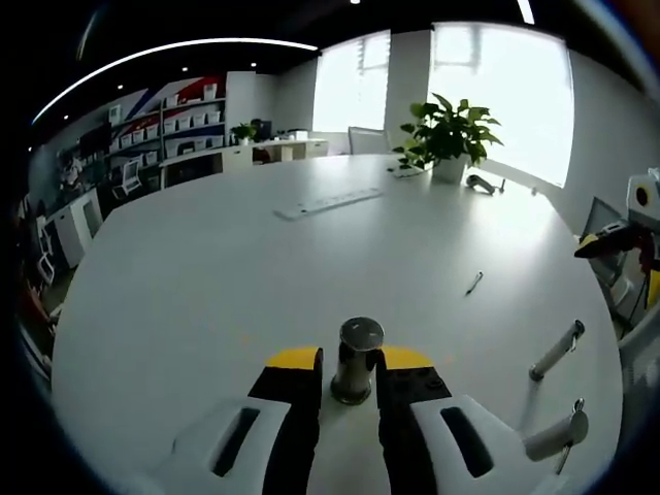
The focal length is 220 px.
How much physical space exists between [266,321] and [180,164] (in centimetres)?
490.1

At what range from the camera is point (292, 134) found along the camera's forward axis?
3179 mm

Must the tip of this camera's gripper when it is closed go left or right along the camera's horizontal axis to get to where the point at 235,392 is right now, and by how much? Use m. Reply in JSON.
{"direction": "left", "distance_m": 0.078}

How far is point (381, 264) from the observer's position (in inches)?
9.97

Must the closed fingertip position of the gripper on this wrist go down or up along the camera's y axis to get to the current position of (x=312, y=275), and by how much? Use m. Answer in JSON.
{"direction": "up", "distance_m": 0.034}

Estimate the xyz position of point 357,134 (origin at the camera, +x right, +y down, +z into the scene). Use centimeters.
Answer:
(8.3, -88.9, 147.7)

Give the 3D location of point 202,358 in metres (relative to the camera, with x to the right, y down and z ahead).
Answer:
(-0.110, 0.081, 0.127)

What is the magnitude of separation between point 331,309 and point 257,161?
3962 millimetres

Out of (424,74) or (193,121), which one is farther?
(193,121)

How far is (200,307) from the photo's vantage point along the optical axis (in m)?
0.17

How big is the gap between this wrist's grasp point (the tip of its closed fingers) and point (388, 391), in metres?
0.05

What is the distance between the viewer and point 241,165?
2.29 metres

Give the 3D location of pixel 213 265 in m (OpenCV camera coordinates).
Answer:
(-0.158, 0.015, 0.227)

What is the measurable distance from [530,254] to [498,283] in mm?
174

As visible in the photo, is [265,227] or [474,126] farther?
[474,126]

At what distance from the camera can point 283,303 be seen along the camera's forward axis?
189 millimetres

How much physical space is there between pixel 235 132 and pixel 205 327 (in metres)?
3.19

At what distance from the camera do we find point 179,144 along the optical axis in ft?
10.20

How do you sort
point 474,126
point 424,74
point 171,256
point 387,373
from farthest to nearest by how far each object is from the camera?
1. point 424,74
2. point 474,126
3. point 171,256
4. point 387,373

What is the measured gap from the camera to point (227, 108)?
347.2 centimetres

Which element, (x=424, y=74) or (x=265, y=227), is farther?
(x=424, y=74)

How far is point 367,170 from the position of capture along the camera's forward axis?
75.8cm

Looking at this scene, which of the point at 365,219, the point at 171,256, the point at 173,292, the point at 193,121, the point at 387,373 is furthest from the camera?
the point at 193,121

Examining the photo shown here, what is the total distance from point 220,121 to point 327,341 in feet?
17.14

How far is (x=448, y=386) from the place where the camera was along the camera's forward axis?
0.406 ft

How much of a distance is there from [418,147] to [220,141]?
467.6 centimetres

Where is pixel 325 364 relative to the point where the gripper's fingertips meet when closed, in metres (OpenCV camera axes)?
(-0.018, 0.021, 0.025)
